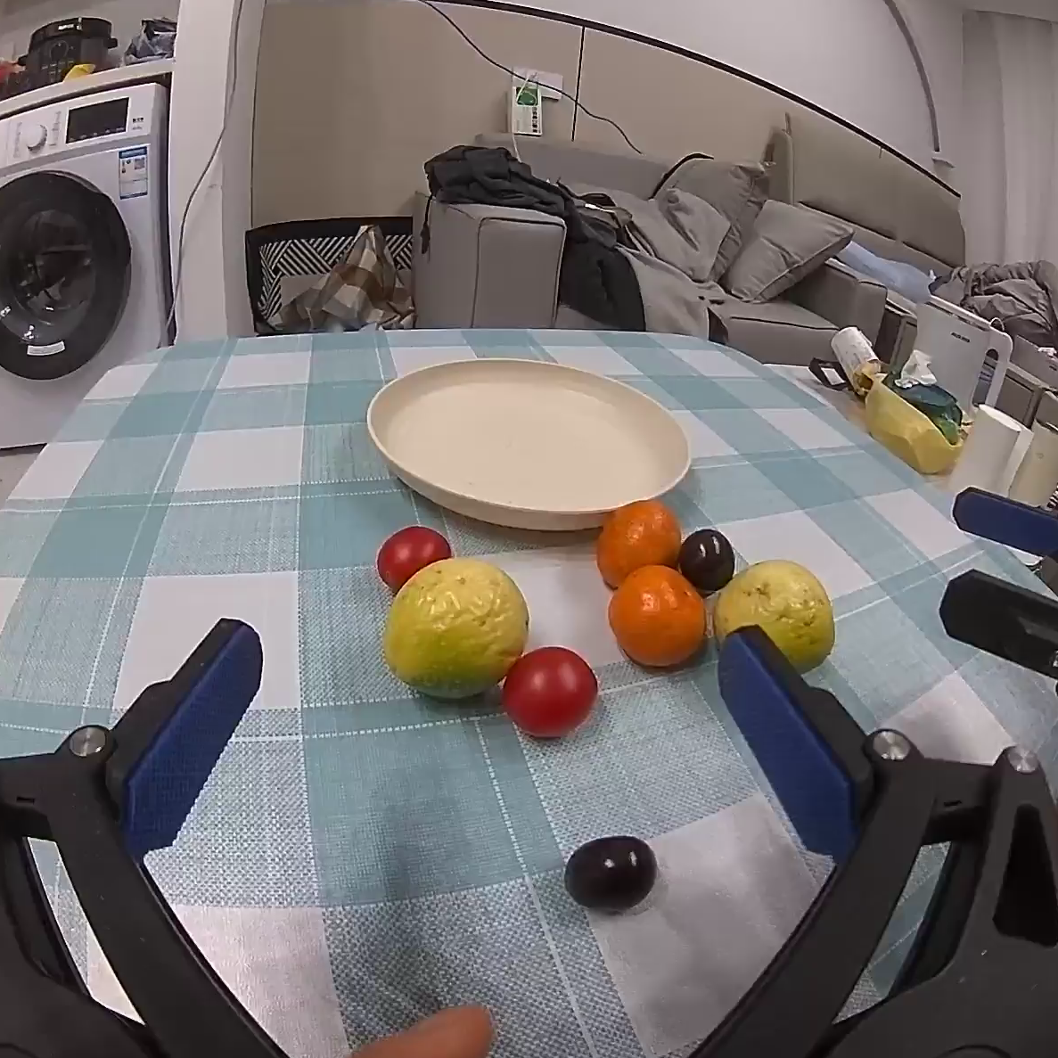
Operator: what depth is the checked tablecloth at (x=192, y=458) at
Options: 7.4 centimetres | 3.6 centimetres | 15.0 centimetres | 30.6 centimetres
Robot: 30.6 centimetres
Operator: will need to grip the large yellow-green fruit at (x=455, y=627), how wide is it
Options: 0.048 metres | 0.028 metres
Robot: 0.048 metres
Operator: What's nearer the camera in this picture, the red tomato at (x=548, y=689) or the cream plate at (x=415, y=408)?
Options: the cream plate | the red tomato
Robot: the red tomato
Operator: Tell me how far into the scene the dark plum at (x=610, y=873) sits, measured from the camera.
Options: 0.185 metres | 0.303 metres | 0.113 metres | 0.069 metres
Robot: 0.113 metres
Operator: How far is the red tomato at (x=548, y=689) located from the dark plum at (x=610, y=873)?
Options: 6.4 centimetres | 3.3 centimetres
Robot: 6.4 centimetres
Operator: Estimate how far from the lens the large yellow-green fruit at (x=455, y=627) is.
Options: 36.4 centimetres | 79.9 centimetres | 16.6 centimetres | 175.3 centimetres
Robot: 16.6 centimetres
